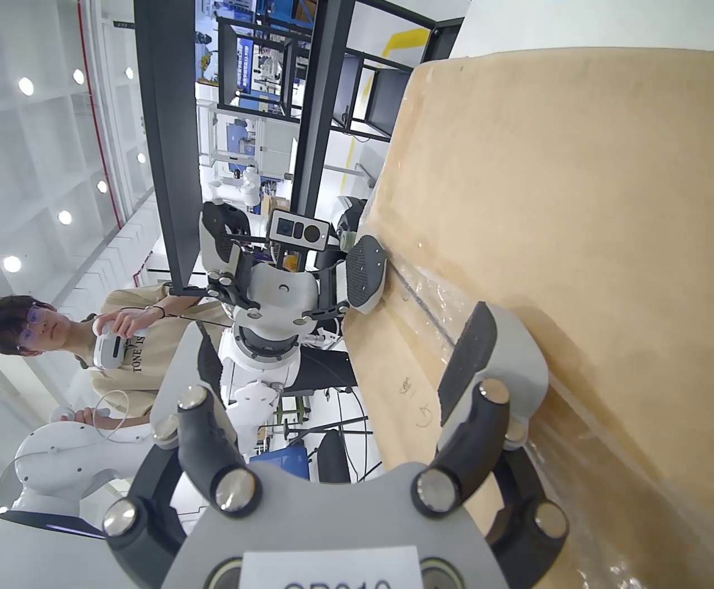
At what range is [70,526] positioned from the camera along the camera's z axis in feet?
1.07

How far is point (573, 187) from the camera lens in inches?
3.48

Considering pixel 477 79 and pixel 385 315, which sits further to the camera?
pixel 385 315

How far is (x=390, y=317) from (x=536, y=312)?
4.49 inches

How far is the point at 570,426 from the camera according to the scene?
0.08 m

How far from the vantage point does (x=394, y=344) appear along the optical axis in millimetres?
195

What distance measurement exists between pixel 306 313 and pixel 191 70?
0.80 m

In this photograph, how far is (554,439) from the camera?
85 millimetres

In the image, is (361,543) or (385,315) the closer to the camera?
(361,543)

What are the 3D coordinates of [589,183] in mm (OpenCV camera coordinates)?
(80, -37, 84)

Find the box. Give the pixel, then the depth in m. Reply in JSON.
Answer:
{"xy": [558, 194], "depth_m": 0.093}

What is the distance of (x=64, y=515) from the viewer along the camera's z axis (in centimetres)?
35.1

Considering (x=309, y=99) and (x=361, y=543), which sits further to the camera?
(x=309, y=99)

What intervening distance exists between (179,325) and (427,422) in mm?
910

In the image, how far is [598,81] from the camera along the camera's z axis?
0.257 ft

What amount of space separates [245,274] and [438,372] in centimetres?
15.2

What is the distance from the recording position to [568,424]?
8.3cm

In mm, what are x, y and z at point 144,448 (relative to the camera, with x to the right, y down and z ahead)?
(-335, 252, 430)
